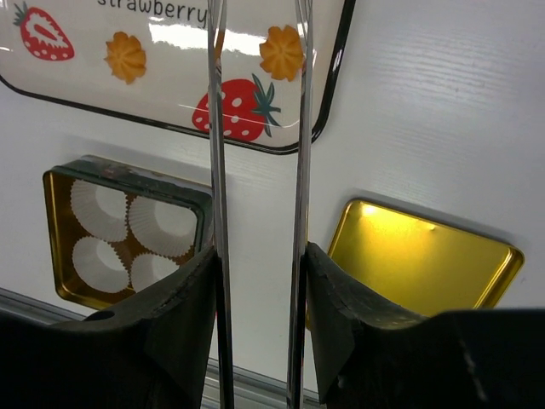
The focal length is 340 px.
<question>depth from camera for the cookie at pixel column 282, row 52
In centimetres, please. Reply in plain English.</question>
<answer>Seen from the camera, the cookie at pixel column 282, row 52 lies at a depth of 29.2 cm.</answer>
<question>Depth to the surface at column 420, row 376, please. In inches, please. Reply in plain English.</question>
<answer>The estimated depth of the surface at column 420, row 376 from the camera is 1.3 in.</answer>
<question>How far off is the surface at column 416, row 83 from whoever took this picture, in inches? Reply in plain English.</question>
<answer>The distance between the lens and the surface at column 416, row 83 is 11.0 in.</answer>
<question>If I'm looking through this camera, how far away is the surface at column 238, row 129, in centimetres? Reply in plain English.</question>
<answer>The camera is separated from the surface at column 238, row 129 by 32.3 cm.</answer>
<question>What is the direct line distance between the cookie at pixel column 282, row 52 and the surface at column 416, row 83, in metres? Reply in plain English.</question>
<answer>Measured point to point, the cookie at pixel column 282, row 52 and the surface at column 416, row 83 are 0.118 m apart.</answer>
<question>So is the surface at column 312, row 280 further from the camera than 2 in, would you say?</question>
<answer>Yes</answer>
